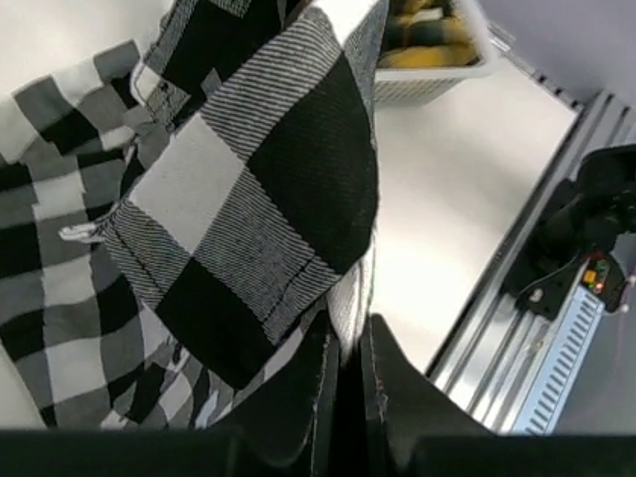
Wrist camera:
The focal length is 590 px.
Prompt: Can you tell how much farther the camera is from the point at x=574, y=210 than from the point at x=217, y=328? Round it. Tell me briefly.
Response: I'd say 0.45 metres.

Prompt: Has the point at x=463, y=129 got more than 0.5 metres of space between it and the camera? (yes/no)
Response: Yes

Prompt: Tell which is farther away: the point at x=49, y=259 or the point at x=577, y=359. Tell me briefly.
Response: It would be the point at x=577, y=359.

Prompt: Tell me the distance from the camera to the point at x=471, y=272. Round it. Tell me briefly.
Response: 0.63 metres.

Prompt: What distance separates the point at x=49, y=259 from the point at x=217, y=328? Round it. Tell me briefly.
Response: The distance is about 0.41 metres.

